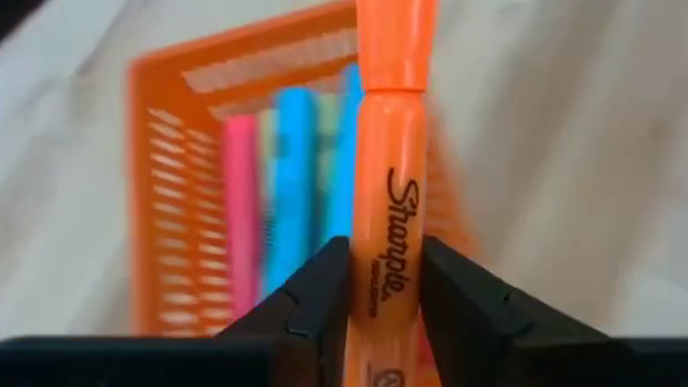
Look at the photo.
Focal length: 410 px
point <665, 47> depth estimate: 0.190 meters
more distant: point <154, 33> or point <566, 138>: point <154, 33>
Distance (point <622, 20>, point <70, 208>): 0.301 meters
estimated depth of point <622, 20>: 0.196 meters
point <225, 306> observed depth: 0.178 meters
point <602, 264> camera depth: 0.171 meters
